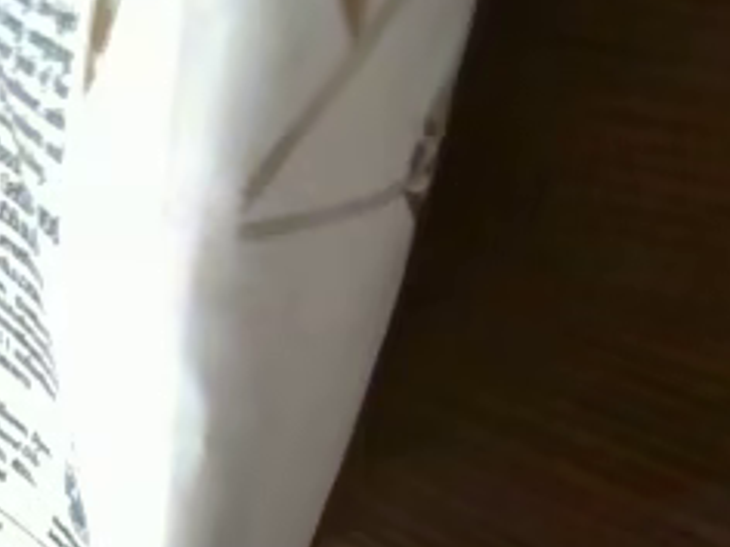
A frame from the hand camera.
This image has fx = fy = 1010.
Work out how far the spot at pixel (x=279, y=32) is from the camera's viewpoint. 6.4 cm
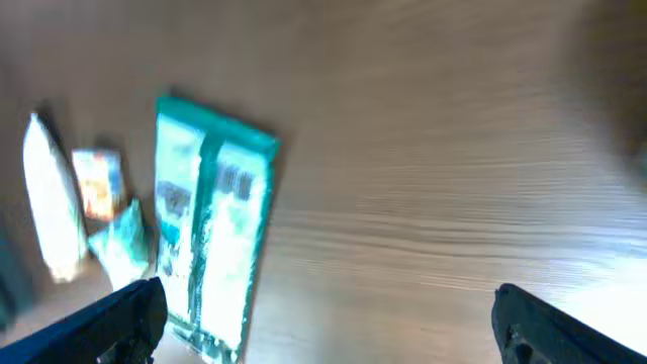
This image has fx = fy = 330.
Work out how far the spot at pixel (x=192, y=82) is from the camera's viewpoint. 30.4 cm
